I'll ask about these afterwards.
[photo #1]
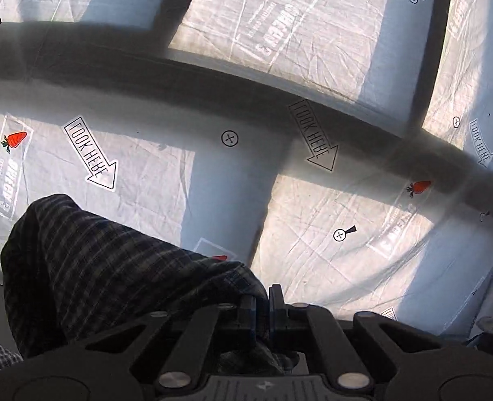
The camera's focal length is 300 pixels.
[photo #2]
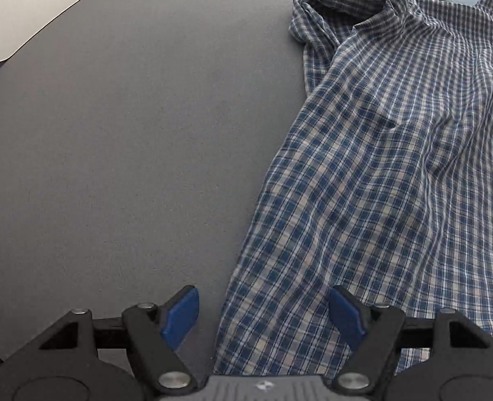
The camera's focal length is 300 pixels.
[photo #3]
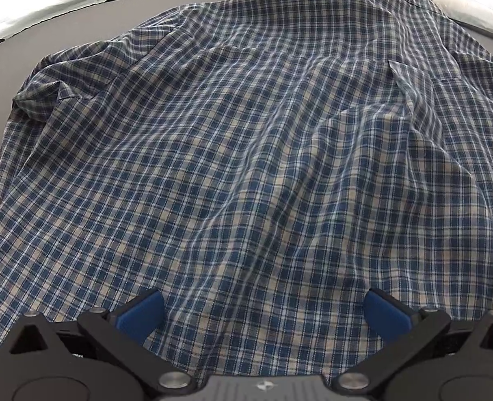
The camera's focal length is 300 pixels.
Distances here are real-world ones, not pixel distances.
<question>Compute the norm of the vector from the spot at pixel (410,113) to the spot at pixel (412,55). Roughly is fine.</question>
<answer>0.12 m.</answer>
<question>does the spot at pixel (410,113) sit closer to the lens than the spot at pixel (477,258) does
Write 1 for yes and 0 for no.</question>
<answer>0</answer>
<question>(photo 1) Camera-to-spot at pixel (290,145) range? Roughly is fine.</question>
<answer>0.55 m.</answer>
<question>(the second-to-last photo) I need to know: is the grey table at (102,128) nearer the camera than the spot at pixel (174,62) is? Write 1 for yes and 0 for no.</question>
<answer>1</answer>
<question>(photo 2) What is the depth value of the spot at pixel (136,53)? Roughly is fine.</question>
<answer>0.31 m.</answer>
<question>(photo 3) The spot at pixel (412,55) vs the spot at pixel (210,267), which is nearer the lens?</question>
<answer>The spot at pixel (210,267).</answer>
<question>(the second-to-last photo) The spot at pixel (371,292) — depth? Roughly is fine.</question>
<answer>0.17 m.</answer>
